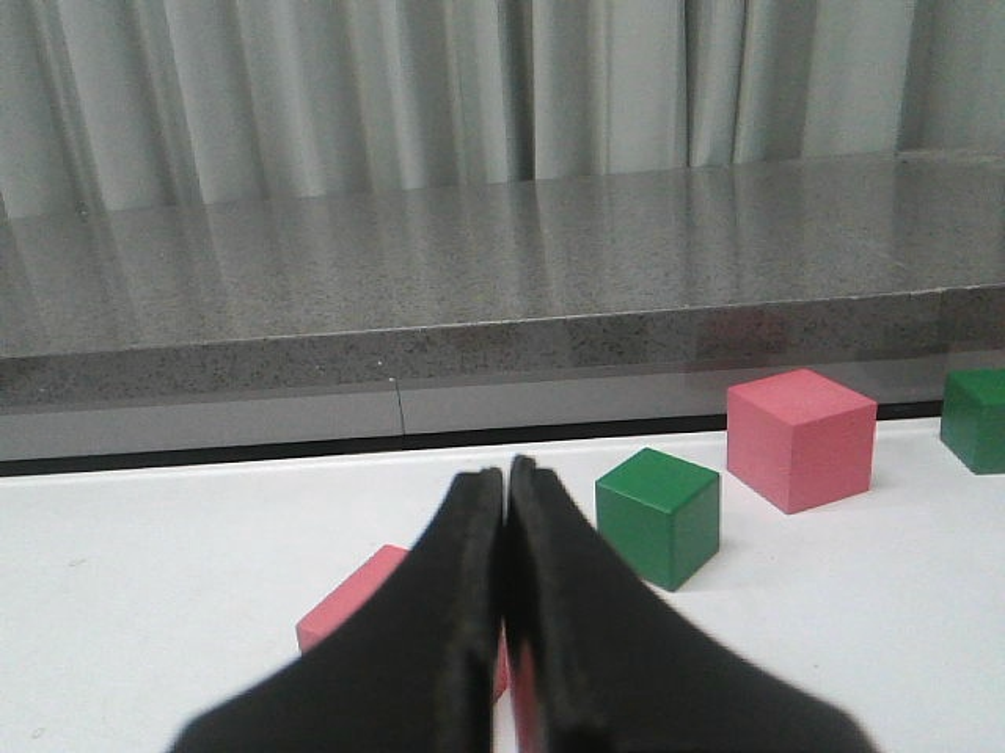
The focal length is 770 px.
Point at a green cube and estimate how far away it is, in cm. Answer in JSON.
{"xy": [657, 501], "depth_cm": 39.7}
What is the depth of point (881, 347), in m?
0.532
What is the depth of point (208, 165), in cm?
112.7
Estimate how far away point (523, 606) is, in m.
0.095
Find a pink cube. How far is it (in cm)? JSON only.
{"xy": [801, 430], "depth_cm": 44.0}
